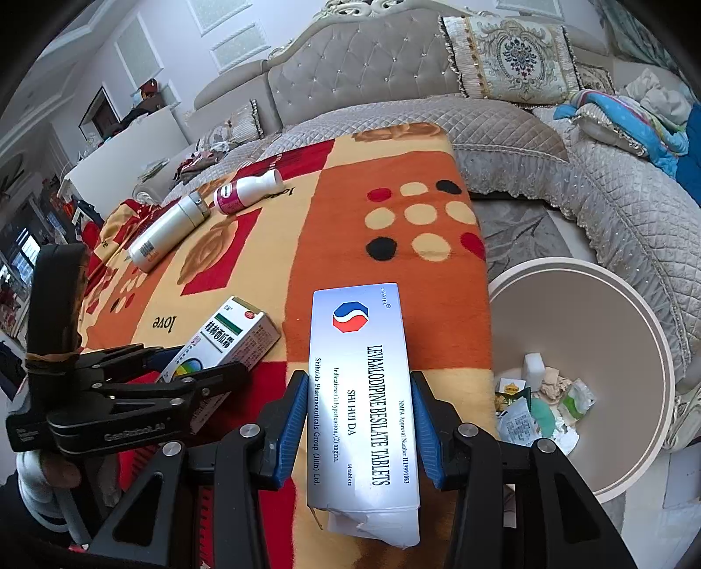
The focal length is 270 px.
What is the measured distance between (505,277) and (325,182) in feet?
0.873

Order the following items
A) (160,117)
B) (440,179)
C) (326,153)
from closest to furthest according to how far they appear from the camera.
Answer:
(440,179)
(326,153)
(160,117)

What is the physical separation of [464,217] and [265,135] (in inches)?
70.44

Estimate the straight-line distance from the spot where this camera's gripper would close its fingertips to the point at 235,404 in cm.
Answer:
10.2

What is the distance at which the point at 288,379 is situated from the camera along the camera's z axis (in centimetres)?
17.5

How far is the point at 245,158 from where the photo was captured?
120.7 cm

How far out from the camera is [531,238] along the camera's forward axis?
0.808 metres

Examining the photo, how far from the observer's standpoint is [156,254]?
37.3 centimetres

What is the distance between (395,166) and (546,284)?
24.5 cm

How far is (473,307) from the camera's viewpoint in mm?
171

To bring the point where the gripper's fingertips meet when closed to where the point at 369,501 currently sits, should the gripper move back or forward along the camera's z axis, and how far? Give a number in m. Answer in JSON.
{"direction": "back", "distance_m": 0.046}

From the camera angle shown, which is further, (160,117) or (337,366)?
(160,117)

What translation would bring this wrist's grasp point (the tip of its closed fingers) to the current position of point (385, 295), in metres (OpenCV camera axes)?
(0.015, -0.044, 0.005)

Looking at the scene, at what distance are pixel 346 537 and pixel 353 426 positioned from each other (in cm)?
7.2

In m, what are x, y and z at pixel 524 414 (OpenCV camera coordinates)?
(0.237, 0.143, 0.300)

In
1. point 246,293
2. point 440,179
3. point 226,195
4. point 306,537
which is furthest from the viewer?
point 226,195

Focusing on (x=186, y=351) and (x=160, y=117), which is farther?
(x=160, y=117)

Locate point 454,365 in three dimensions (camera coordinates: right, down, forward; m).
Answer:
(0.060, 0.032, 0.150)

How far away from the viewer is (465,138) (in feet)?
2.524

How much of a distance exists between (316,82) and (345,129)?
2.026ft

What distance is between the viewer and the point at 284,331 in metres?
0.204

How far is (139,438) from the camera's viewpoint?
3.49 inches

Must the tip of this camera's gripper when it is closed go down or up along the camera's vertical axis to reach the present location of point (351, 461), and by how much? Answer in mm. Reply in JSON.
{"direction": "down", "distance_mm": 21}

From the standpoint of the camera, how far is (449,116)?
0.765m

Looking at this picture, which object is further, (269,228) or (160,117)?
(160,117)

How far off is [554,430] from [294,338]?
0.419 m

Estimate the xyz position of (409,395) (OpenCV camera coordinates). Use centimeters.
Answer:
(2.3, 3.4, 10.3)
